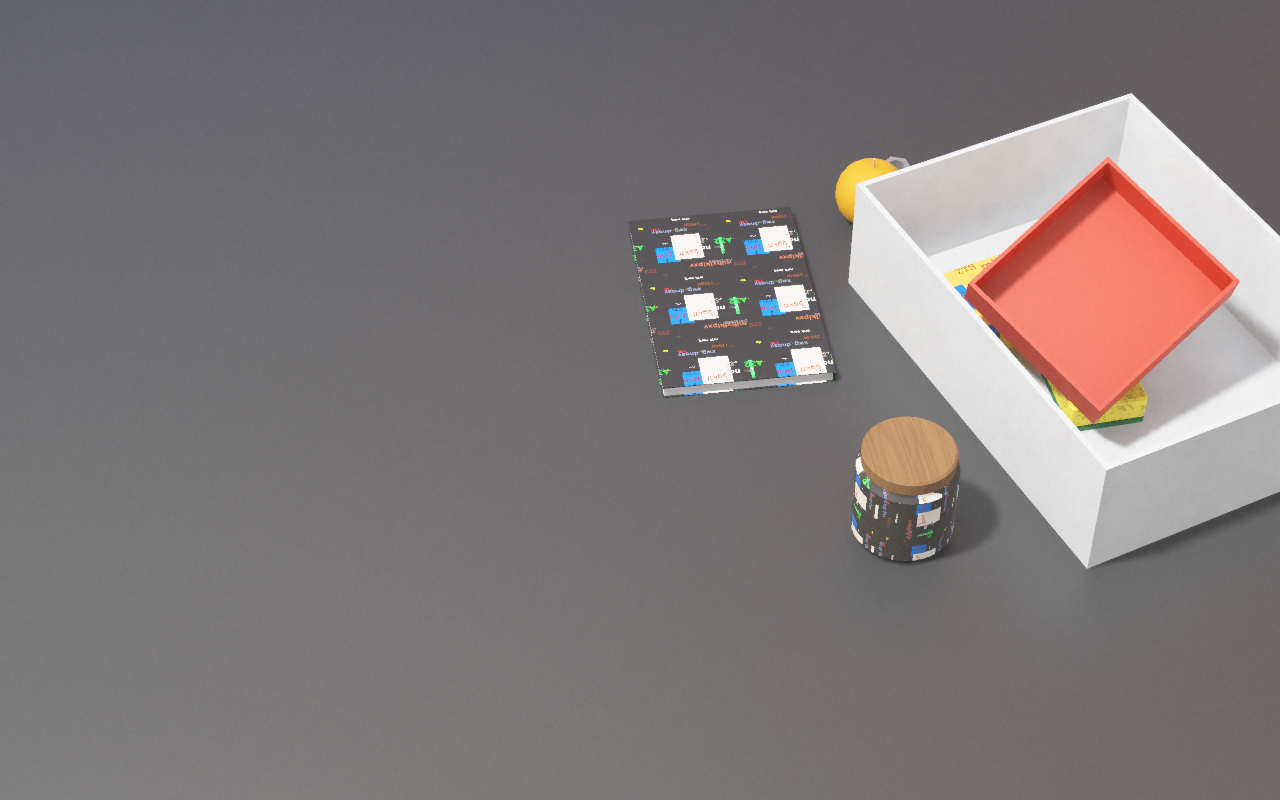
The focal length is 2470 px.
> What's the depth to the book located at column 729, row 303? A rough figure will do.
Approximately 2.3m.
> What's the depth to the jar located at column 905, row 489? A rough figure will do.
Approximately 2.0m.
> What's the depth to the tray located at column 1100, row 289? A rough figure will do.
Approximately 2.2m.
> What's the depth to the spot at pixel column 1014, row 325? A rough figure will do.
Approximately 2.1m.
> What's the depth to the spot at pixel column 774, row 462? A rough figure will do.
Approximately 2.2m.
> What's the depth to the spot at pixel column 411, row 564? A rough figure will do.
Approximately 2.1m.
